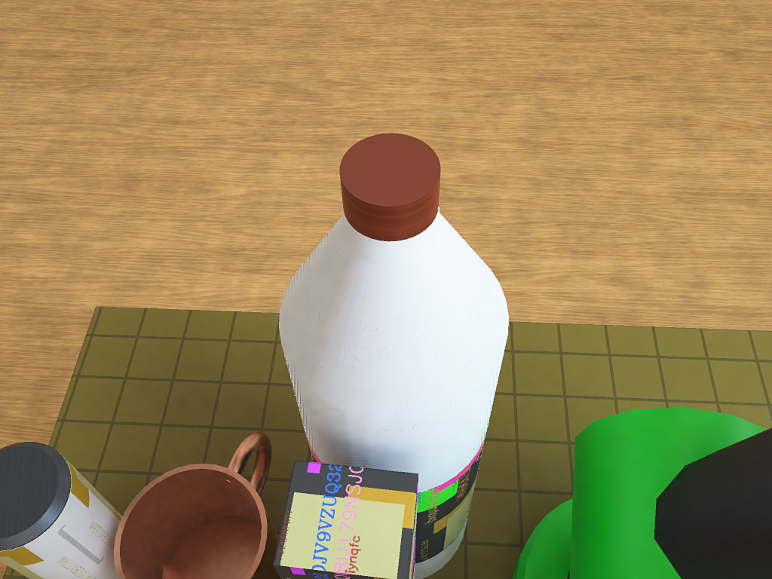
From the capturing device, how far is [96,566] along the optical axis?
1.289 feet

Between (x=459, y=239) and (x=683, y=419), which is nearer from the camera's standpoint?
(x=459, y=239)

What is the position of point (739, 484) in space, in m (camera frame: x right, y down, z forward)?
(0.130, 0.072, 0.269)

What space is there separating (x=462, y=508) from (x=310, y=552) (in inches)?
5.98

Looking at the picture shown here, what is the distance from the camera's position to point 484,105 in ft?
5.771

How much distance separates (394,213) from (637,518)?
0.609ft

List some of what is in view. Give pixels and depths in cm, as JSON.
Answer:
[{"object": "bottle", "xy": [398, 338], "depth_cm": 24.1}]

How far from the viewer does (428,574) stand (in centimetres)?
44.5

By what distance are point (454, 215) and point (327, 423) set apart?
1.311 m

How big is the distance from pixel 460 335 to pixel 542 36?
1829mm

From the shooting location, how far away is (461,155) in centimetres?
166.3

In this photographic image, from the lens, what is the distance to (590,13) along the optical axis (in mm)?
1958

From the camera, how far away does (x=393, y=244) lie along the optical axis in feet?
0.729

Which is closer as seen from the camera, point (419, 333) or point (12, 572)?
point (419, 333)

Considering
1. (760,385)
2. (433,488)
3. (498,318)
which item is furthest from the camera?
(760,385)

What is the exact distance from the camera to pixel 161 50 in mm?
1907

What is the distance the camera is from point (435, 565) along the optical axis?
0.434 meters

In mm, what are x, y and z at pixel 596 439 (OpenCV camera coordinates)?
(100, 71, 347)
